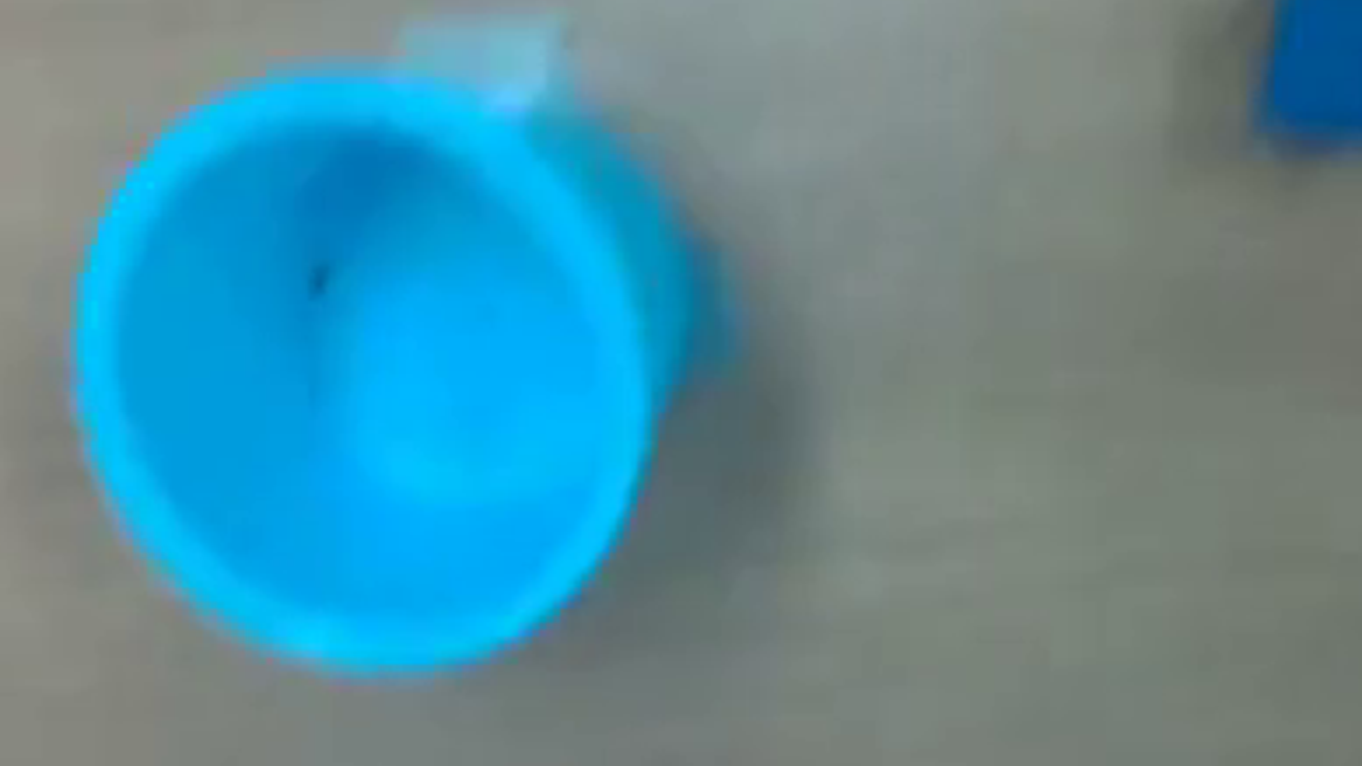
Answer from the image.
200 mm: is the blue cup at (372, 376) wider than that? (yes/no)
No.
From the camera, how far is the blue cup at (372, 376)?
42.9 cm.
